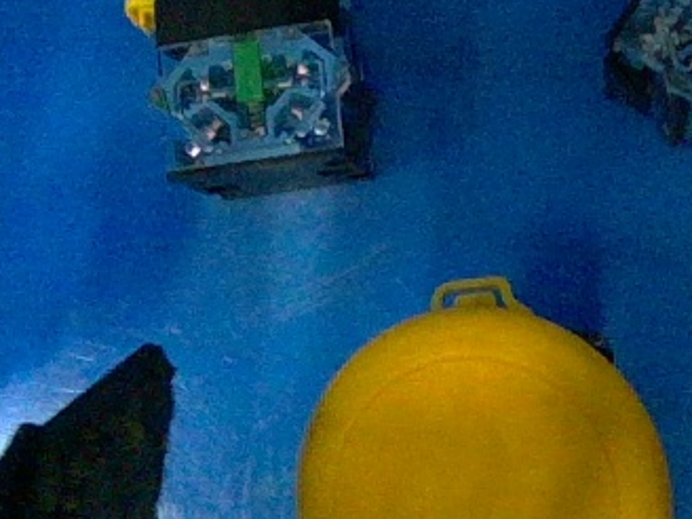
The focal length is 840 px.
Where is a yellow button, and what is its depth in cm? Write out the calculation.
Pixel: (488, 509)
Edges: (300, 494), (669, 494)
Apparent size = 669 - 300 = 369 px
Real size ≈ 3.7 cm
Distance from the camera = focal length × real size / apparent size = 840 × 3.7 / 369 = 8.4 cm
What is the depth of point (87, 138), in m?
0.180
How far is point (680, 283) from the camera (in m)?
0.151
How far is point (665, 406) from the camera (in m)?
0.147
